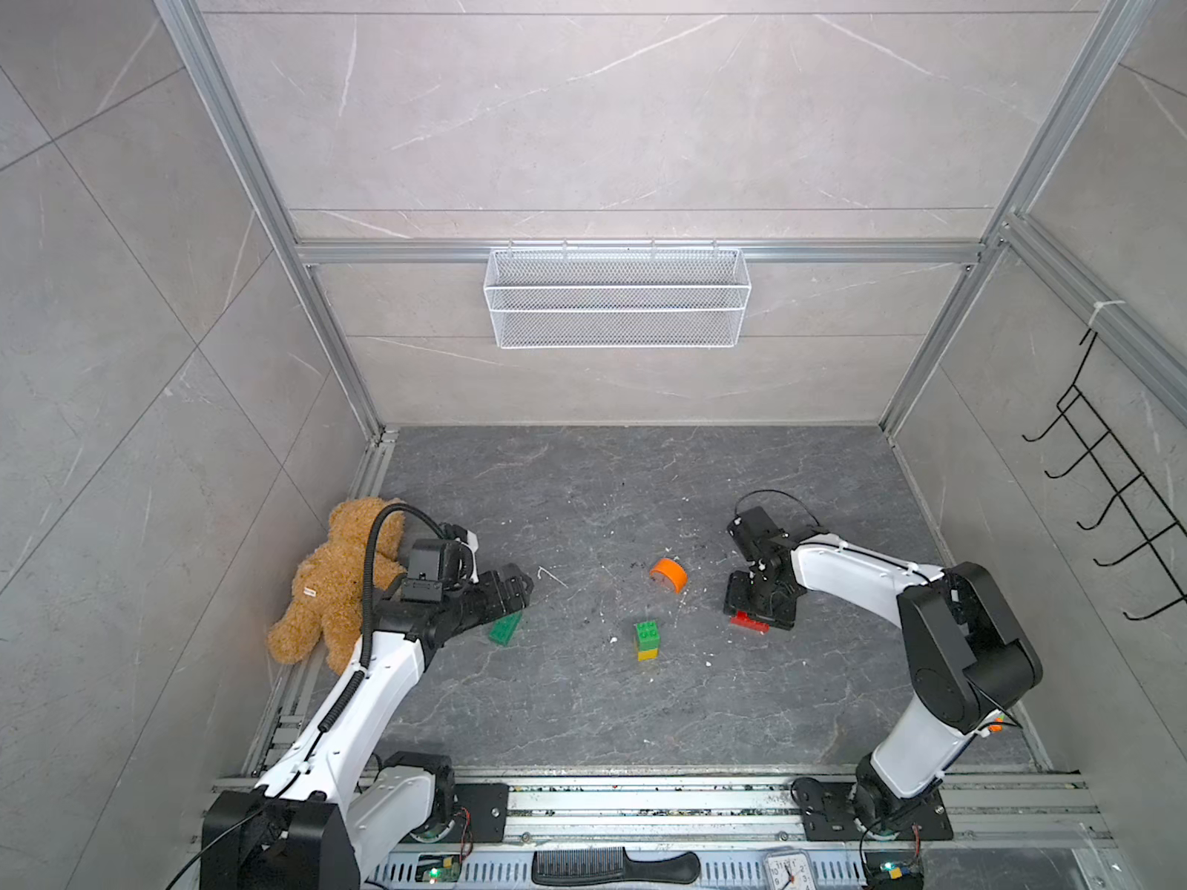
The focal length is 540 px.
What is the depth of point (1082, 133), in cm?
78.4
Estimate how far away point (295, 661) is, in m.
0.896
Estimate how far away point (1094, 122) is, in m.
0.761
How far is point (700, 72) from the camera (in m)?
0.744
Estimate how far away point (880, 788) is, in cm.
65.3
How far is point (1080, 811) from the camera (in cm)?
76.6
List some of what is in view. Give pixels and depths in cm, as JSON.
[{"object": "long green lego brick", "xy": [502, 630], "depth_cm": 90.7}, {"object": "aluminium mounting rail", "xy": [1021, 810], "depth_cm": 76.6}, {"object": "white wire mesh basket", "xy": [530, 307], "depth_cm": 95.6}]
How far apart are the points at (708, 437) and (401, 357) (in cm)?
68.3
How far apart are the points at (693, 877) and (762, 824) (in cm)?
11.7
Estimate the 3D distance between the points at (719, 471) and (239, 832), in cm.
95.5
